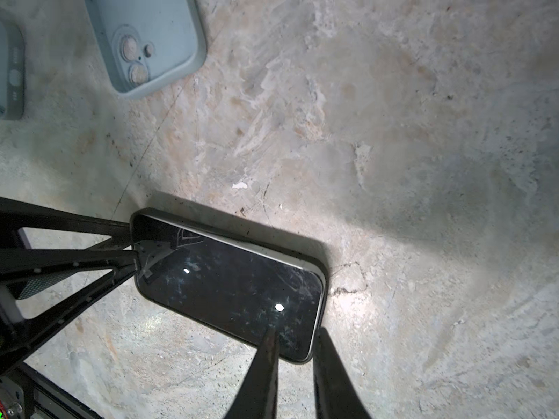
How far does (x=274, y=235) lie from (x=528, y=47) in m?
0.16

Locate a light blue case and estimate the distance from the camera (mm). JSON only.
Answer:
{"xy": [157, 47], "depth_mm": 163}

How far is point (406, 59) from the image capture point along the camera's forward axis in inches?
4.55

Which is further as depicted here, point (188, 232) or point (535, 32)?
point (188, 232)

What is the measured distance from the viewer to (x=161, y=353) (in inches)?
8.74

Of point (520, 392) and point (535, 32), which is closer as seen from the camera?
point (535, 32)

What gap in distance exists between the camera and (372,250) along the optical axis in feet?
0.46

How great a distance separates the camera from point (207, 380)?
0.21m

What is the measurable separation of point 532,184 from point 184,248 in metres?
0.21

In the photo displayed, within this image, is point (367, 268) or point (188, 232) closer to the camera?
point (367, 268)

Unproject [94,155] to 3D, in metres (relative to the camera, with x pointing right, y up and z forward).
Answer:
(-0.151, 0.042, 0.203)

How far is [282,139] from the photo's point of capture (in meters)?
0.15

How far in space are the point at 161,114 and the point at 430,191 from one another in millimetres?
181

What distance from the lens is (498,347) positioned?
0.12 metres

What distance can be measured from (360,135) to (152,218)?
0.507 ft

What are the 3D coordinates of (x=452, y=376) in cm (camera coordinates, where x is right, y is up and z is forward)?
(10.5, -9.4, 13.7)

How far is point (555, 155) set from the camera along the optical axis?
10.2cm

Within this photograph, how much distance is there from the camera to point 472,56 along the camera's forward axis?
0.11m
